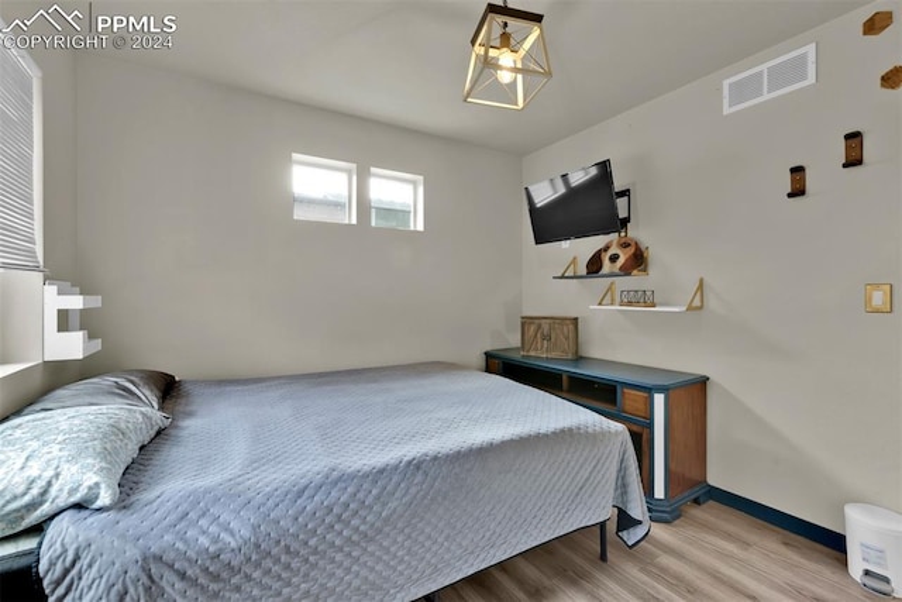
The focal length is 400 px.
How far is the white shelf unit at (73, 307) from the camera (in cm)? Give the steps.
Edges: (68, 282), (68, 360)
Actual size ≈ 33.6 cm
Size in pixels = 360 − 282 = 78 px
Depth = focal length × actual size / size in pixels = 400 × 33.6 / 78 = 172.3 cm
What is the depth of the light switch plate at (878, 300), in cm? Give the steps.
Edges: (879, 283), (878, 313)
Actual size ≈ 14.2 cm
Size in pixels = √((879 − 878)² + (313 − 283)²) = 30 px
Depth = focal length × actual size / size in pixels = 400 × 14.2 / 30 = 189.3 cm
